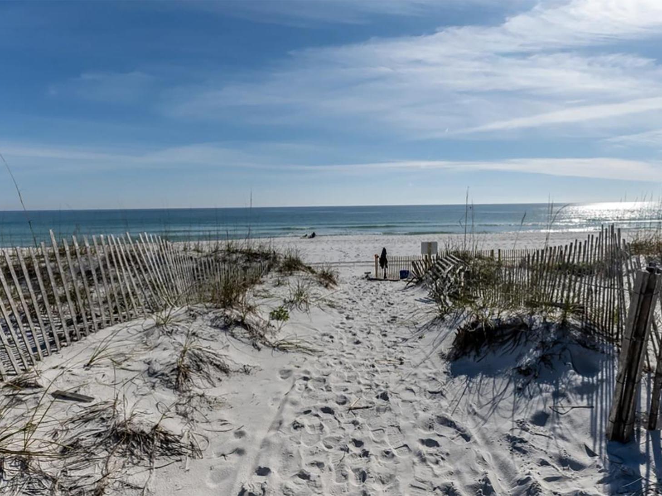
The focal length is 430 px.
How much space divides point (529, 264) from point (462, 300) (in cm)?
111

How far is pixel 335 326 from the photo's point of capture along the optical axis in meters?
6.79

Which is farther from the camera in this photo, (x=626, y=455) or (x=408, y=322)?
(x=408, y=322)

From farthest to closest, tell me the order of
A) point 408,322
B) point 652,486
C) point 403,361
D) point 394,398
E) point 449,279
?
point 449,279, point 408,322, point 403,361, point 394,398, point 652,486

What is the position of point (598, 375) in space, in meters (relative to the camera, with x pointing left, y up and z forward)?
(-2.45, -1.17, 3.70)

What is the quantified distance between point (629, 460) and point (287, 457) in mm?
2323

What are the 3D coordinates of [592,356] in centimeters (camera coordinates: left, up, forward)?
(-258, -107, 398)

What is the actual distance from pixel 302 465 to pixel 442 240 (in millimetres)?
30018

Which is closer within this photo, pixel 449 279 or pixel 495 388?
pixel 495 388

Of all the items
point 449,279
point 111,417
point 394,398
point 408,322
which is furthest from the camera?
point 449,279

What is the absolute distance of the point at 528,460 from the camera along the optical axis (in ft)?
9.32

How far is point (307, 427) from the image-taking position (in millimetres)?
3632

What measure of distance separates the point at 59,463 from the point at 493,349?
156 inches

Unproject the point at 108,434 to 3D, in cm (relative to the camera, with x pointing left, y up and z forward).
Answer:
(160, -136, 324)

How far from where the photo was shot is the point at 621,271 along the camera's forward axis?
3960 mm

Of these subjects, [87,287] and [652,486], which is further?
[87,287]

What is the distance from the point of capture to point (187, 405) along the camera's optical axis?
3.87 m

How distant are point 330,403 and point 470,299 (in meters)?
3.11

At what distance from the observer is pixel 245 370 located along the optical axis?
4792 mm

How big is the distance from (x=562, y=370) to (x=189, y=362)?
3.70 meters

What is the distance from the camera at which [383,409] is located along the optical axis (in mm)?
3882

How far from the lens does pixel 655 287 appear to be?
8.24ft

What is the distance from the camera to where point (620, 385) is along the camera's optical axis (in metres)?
2.67
